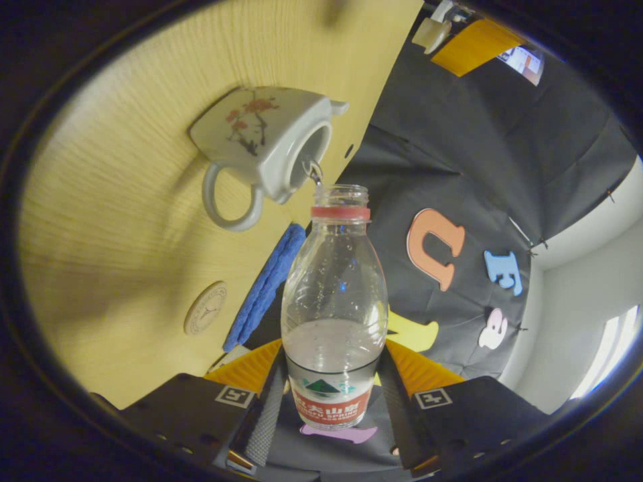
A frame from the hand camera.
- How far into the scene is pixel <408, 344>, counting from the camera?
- The camera is 677 millimetres from pixel <408, 344>.
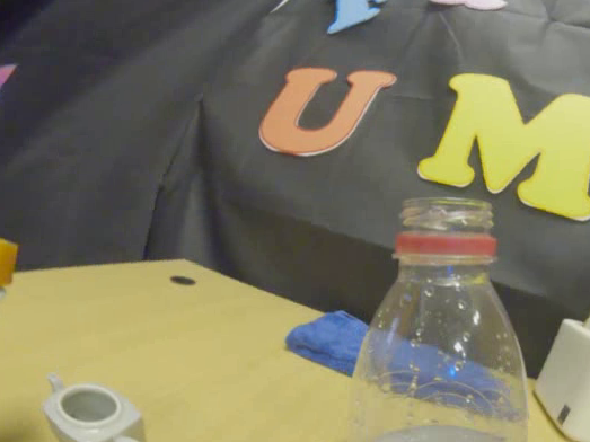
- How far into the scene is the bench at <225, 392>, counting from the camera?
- The camera is 378 millimetres from the bench at <225, 392>.
